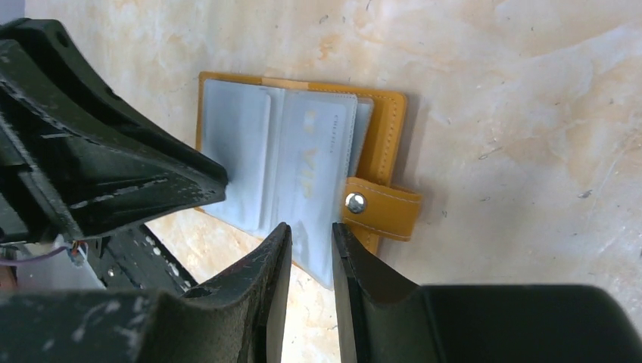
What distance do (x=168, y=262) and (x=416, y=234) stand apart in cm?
24.4

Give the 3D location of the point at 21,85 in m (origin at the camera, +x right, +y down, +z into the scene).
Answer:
(-0.121, -0.040, 0.131)

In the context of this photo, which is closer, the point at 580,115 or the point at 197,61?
the point at 580,115

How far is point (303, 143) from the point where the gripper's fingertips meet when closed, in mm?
47

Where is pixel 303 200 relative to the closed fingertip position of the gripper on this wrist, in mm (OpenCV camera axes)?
(-5, -11, 24)

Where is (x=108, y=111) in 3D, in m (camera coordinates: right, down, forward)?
(-0.116, -0.039, 0.177)

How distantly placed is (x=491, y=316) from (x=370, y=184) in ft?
0.371

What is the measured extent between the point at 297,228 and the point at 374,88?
8.3 cm

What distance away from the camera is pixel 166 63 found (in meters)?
0.272

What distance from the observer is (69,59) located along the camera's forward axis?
0.534 ft

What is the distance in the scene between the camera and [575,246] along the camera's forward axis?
11.8cm

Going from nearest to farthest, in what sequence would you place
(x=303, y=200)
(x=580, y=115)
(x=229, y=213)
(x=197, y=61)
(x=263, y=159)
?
(x=580, y=115)
(x=303, y=200)
(x=263, y=159)
(x=229, y=213)
(x=197, y=61)

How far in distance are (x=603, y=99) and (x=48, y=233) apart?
0.822ft

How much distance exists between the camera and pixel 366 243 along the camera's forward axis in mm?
154

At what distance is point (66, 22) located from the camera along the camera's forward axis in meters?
0.401

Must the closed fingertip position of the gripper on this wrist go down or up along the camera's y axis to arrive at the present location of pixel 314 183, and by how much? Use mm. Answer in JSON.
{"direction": "up", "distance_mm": 21}

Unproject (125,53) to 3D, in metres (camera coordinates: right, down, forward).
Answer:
(-0.190, -0.127, 0.315)

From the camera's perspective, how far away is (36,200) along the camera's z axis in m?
0.160

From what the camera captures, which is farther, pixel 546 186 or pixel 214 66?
pixel 214 66

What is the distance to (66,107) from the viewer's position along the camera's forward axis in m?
0.147

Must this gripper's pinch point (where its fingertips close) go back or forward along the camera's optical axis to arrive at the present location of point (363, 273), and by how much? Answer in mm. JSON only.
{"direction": "back", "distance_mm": 62}

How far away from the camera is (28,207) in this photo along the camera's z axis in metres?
0.159

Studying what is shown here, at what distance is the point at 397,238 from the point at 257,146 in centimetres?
10.2

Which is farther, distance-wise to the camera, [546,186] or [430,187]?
[430,187]

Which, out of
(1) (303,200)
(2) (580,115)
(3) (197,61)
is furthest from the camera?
(3) (197,61)

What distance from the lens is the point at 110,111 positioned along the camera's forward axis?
177 millimetres

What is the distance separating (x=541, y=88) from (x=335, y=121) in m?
0.083
